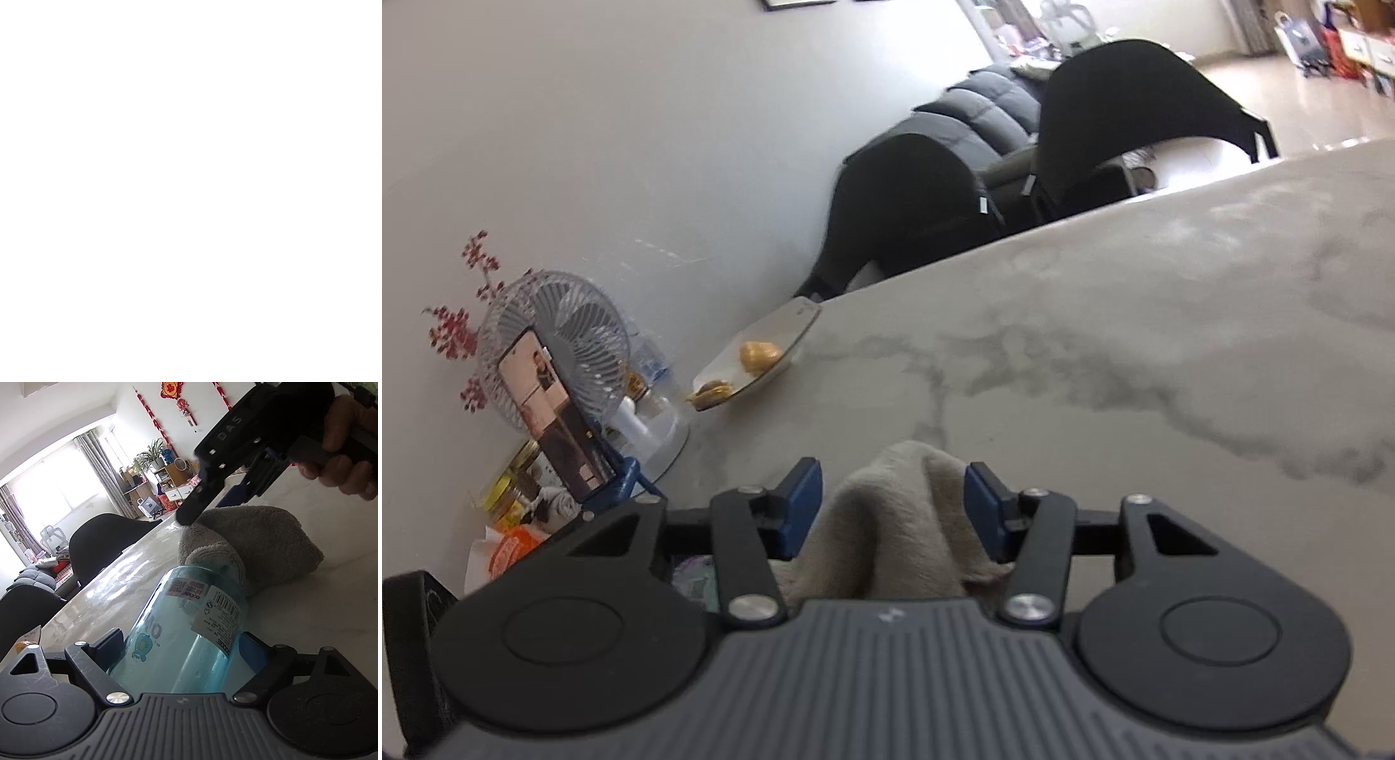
Is the distance from the camera to the surface at column 302, row 442 greater than the distance to the surface at column 140, row 417?
Answer: no
Is the distance from the camera to the marble table located at column 325, row 614 greater than the distance to the surface at column 99, row 559?
Answer: no
Is the distance from the camera to the surface at column 320, row 470 greater than the distance to the surface at column 16, row 501?
Answer: no
What is the depth value of the surface at column 35, row 527? A rough figure will do.
Answer: approximately 3.6 metres
